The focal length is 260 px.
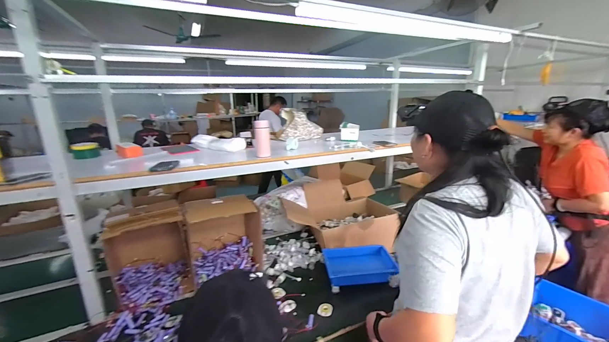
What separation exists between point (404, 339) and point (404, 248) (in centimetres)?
18.5

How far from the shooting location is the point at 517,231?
58.0 cm

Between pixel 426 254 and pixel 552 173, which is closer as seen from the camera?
pixel 426 254

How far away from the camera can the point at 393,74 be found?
203.5cm

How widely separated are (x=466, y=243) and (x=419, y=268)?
112 mm

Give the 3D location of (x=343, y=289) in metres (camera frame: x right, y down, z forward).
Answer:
(0.160, 0.487, 1.058)

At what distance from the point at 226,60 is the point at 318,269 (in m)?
1.523

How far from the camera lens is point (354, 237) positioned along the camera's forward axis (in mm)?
1253

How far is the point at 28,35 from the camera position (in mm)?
713

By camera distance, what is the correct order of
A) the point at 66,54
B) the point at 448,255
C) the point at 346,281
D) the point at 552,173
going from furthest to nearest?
1. the point at 552,173
2. the point at 66,54
3. the point at 346,281
4. the point at 448,255

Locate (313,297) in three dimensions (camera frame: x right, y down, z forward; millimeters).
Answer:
(34, 495, 1003)

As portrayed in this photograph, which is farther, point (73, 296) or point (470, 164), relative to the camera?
point (73, 296)

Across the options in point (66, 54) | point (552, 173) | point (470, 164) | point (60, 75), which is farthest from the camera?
point (60, 75)

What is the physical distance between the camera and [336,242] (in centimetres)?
125.7

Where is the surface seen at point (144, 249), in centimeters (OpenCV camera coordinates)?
(-74.5, 36.8, 120.2)

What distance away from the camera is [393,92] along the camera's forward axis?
2.040m

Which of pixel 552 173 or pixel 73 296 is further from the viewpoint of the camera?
pixel 552 173

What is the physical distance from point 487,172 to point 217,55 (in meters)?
1.801

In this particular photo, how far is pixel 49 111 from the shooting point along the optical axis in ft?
2.622

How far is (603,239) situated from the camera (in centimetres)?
126.2

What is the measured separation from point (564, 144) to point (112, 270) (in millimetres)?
2316

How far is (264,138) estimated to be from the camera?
1118 mm

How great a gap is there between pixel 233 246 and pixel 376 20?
3.979ft
